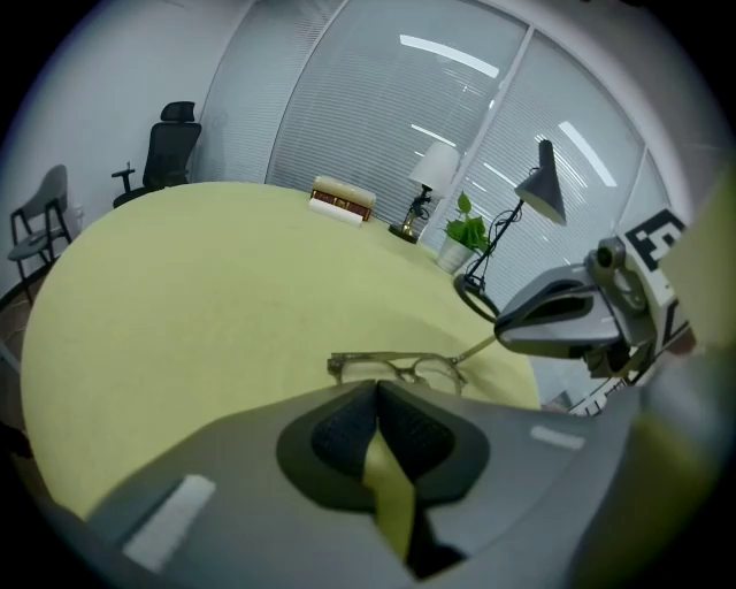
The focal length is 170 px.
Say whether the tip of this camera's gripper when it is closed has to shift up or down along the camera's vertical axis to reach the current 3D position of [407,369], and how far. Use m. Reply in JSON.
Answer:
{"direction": "down", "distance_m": 0.021}

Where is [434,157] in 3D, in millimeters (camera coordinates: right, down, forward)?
(216, -470, 489)

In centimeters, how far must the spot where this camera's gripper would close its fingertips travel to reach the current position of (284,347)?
8.0

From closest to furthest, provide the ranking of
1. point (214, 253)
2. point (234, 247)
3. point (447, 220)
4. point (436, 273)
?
point (214, 253) → point (234, 247) → point (436, 273) → point (447, 220)

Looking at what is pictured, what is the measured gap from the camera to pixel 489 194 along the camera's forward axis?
71.2cm

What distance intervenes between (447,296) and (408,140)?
834 millimetres

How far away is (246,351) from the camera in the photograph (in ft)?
0.359

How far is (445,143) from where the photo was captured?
654 millimetres

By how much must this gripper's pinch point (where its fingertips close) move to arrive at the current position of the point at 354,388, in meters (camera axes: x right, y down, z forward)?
(-0.018, 0.004, -0.014)

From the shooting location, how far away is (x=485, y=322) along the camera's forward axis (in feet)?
1.112

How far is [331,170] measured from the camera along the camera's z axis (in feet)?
2.758

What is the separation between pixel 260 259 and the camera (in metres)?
0.199

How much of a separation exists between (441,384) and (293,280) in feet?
0.657

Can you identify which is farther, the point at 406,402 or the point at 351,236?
the point at 351,236

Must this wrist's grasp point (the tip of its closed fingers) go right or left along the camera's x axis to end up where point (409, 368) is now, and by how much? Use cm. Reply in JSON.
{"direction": "right", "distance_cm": 3.0}

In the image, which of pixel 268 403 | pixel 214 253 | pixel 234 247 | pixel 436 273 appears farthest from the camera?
pixel 436 273

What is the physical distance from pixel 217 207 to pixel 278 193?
29.0cm

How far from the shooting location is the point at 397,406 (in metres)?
0.081

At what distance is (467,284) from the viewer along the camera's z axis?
1.505ft

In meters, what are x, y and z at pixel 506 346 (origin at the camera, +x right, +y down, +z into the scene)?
(0.119, 0.048, 0.127)

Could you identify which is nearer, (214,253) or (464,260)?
(214,253)

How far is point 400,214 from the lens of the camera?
0.873m

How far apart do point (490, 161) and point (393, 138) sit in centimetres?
49.7

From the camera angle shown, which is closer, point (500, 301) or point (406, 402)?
point (406, 402)

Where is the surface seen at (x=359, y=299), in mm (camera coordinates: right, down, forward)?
(-15, 8, 217)

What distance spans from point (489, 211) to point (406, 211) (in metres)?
0.438

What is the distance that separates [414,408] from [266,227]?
0.340m
